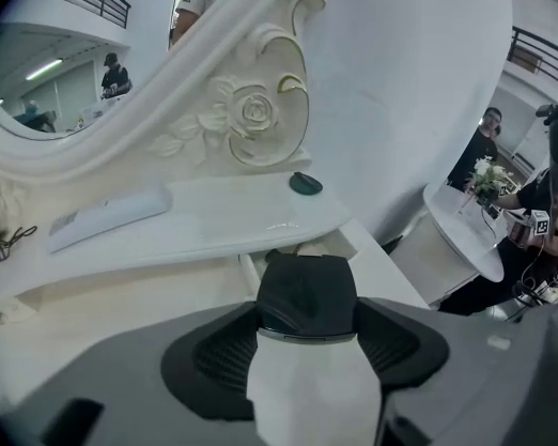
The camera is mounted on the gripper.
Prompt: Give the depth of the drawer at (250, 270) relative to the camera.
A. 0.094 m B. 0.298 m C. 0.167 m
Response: C. 0.167 m

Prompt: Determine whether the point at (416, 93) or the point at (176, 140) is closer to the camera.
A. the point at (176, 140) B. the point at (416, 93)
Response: A. the point at (176, 140)

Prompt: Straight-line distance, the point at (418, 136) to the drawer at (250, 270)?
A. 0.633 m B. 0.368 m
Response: A. 0.633 m

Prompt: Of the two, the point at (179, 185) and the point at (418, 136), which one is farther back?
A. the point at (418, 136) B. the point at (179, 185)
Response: A. the point at (418, 136)

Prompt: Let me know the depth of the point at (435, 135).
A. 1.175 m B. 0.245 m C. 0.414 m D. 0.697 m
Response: C. 0.414 m

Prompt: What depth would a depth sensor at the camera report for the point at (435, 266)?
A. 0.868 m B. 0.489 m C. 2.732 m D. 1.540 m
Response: B. 0.489 m

